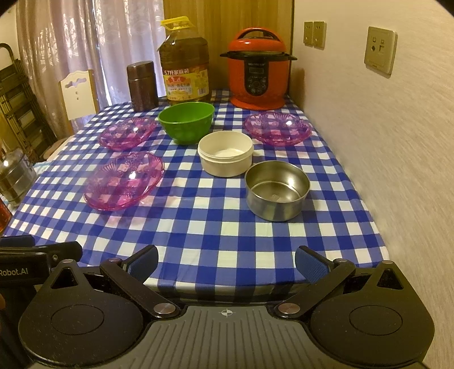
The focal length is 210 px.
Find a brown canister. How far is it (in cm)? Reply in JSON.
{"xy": [141, 73], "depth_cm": 64.1}
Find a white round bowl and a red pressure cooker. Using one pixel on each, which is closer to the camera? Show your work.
White round bowl: at (226, 163), depth ≈ 39.9 cm
Red pressure cooker: at (259, 62), depth ≈ 54.0 cm
Depths: 39.9 < 54.0
Closer: white round bowl
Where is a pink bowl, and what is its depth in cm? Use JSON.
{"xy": [275, 128], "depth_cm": 56.4}
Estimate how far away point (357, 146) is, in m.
0.380
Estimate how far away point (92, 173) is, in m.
0.459
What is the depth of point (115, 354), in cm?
3.5
